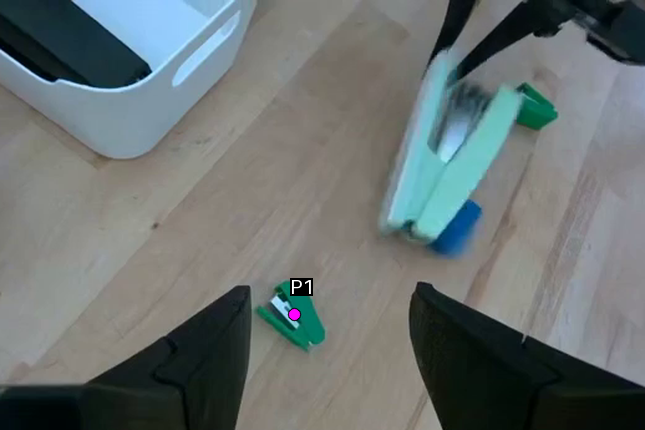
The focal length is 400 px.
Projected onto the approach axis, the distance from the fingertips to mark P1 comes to 9.6 centimetres.
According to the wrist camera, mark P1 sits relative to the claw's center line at 6.5 centimetres down.
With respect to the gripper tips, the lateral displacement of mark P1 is 0.8 centimetres left.
